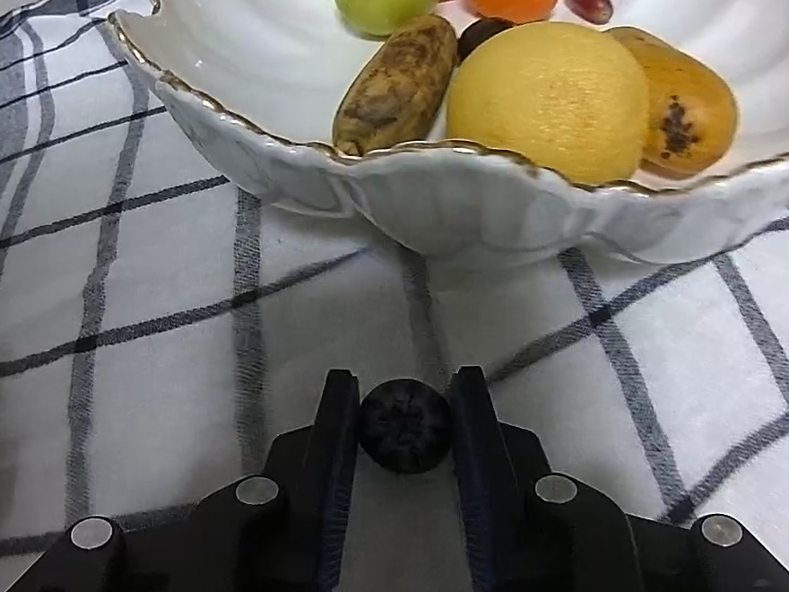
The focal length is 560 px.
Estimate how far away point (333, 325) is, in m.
0.15
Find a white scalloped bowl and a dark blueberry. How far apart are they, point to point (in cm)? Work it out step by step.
White scalloped bowl: at (247, 53), depth ≈ 21.7 cm
Dark blueberry: at (406, 426), depth ≈ 11.4 cm
Gap in the image plane ≈ 13.5 cm
Depth gap = 21.7 − 11.4 = 10.3 cm
Distance = √(gap in the image plane² + depth gap²) = √(13.5² + 10.3²) = 17.0 cm
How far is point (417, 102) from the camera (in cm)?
17.1
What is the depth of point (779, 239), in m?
0.17
